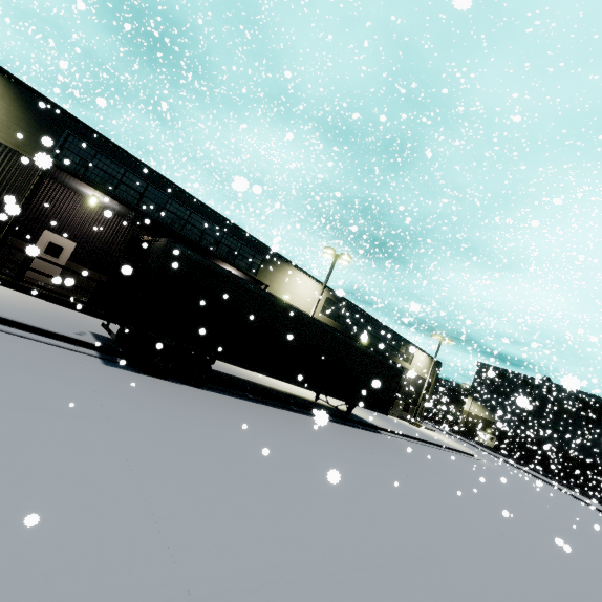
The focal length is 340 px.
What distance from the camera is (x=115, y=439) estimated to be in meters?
5.32

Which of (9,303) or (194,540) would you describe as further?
(9,303)

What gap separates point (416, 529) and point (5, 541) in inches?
282

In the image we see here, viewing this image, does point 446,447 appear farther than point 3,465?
Yes

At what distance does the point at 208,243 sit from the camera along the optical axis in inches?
805

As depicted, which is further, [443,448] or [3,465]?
[443,448]

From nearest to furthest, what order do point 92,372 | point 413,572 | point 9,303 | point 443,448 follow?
point 413,572 → point 92,372 → point 9,303 → point 443,448

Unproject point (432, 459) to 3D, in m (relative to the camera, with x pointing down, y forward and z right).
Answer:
(8.38, 18.24, 6.96)

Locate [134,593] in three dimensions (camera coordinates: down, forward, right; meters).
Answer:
(2.45, 2.90, -1.40)

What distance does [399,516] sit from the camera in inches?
297

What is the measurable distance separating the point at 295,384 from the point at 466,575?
8.61 metres

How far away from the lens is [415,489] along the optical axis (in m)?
10.5

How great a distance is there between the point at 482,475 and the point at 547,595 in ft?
52.6

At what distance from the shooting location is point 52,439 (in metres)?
4.56

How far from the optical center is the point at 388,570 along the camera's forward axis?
5.11 meters

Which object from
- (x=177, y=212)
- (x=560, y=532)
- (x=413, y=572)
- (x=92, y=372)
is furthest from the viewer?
(x=177, y=212)

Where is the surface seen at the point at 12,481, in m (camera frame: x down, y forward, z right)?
(1.87, 3.51, -2.99)

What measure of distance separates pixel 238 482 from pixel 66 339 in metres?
6.77

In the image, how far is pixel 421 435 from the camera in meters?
26.1

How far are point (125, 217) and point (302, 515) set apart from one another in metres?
17.9

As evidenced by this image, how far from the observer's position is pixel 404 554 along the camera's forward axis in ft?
19.2

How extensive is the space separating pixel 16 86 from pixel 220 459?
17618mm

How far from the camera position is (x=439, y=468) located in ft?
54.2
